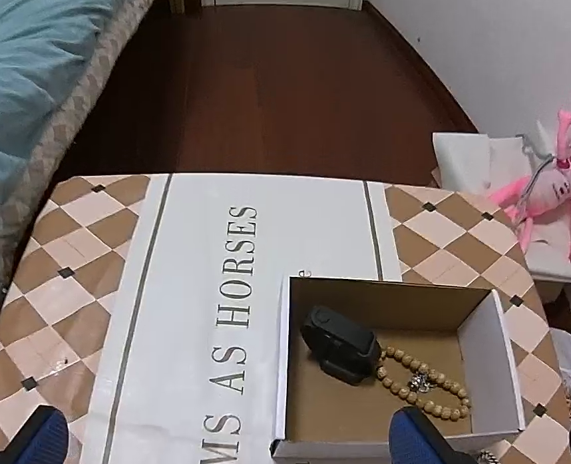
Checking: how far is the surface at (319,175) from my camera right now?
About 117.3 cm
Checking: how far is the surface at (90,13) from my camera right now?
About 65.8 cm
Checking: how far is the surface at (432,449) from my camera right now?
About 8.6 cm
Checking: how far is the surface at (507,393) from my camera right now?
About 25.9 cm
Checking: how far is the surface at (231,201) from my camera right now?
About 44.1 cm
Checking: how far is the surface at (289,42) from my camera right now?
About 178.8 cm
